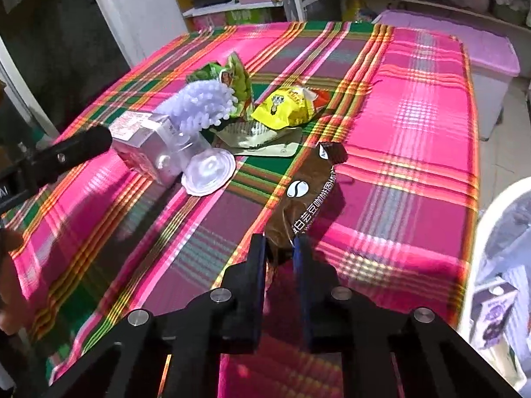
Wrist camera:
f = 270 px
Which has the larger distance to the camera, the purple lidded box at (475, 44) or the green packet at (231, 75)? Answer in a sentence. Between the green packet at (231, 75) and the purple lidded box at (475, 44), the one that lies farther from the camera is the purple lidded box.
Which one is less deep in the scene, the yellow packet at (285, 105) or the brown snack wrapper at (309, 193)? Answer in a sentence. Between the yellow packet at (285, 105) and the brown snack wrapper at (309, 193), the one closer to the camera is the brown snack wrapper.
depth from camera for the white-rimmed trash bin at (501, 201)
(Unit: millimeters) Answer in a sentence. The z-distance from the camera to the white-rimmed trash bin at (501, 201) is 154 mm.
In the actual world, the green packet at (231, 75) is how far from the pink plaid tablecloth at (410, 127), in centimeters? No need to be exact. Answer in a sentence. The direct distance between the green packet at (231, 75) and the pink plaid tablecloth at (410, 127) works out to 15 cm.
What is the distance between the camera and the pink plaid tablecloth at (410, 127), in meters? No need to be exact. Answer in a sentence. From the viewpoint of this photo, the pink plaid tablecloth at (410, 127) is 0.20 m away.
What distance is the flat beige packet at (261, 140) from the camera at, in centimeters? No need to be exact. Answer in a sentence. Seen from the camera, the flat beige packet at (261, 140) lies at a depth of 21 cm.
